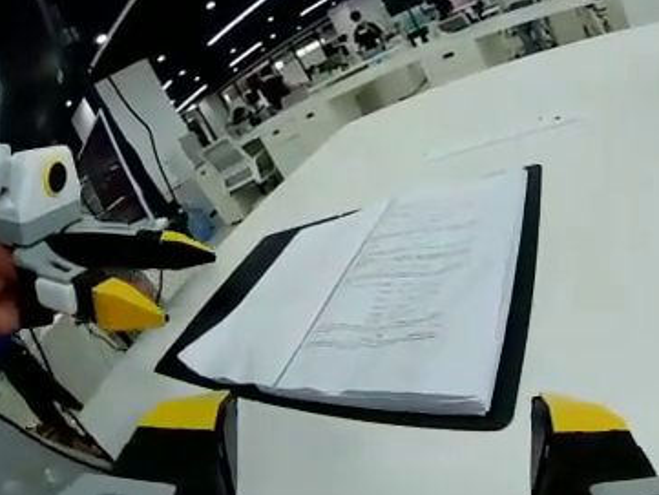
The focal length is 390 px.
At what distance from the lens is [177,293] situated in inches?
29.05

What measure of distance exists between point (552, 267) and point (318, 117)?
269.3 cm

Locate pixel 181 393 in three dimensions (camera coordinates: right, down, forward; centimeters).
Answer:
(-17.7, 17.1, 41.0)

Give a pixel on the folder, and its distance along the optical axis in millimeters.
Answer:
(387, 291), 344 millimeters

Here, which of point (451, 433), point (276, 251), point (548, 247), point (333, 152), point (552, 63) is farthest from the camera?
point (333, 152)

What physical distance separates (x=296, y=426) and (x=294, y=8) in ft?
20.652

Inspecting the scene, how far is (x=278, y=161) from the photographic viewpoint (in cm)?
311.3

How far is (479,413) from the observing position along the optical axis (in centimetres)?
20.1

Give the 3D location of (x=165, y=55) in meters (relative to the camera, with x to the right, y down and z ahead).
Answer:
(-2.507, -2.771, 4.844)

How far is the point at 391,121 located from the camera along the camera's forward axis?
38.16 inches

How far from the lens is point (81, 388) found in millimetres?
1507

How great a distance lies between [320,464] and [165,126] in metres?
4.991

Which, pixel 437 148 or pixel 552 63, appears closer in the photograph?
pixel 437 148

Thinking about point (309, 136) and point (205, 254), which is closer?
point (205, 254)

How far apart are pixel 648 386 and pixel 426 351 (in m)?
0.149

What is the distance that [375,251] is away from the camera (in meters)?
0.418

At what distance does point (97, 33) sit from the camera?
324.6cm

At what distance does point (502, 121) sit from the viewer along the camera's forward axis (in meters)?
0.563
